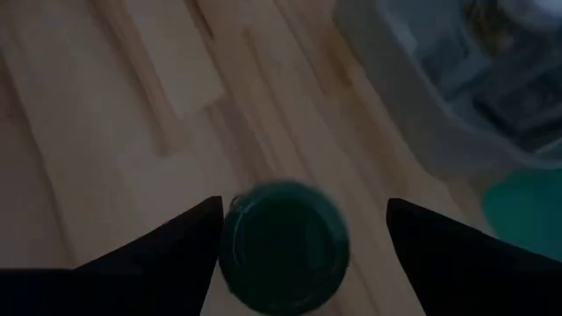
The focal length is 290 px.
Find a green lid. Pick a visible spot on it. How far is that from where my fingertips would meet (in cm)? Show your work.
Where the fingertips would meet: at (310, 208), depth ≈ 10.9 cm
Green lid: at (284, 259), depth ≈ 9.4 cm
Ahead = object depth - fingertip depth = 9.4 - 10.9 = -1.5 cm
Right of the fingertips ≈ -1.0 cm
Down from the fingertips ≈ 1.4 cm
Total distance = sqrt(ahead^2 + right^2 + down^2) = sqrt((-1.5)^2 + (-1.0)^2 + 1.4^2) = 2.3 cm
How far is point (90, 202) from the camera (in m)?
0.191
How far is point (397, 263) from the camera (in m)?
0.205
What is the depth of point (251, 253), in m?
0.093
